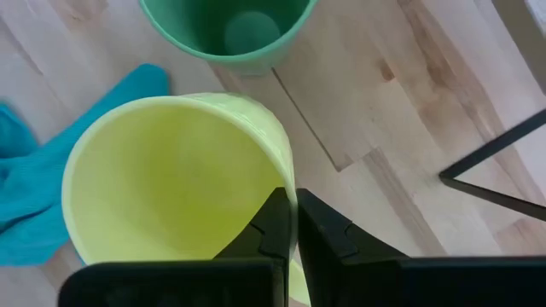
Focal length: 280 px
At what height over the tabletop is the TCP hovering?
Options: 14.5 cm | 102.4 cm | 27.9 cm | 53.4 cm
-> 14.5 cm
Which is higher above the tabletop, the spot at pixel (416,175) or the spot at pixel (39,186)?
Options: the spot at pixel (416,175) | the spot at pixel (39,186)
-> the spot at pixel (39,186)
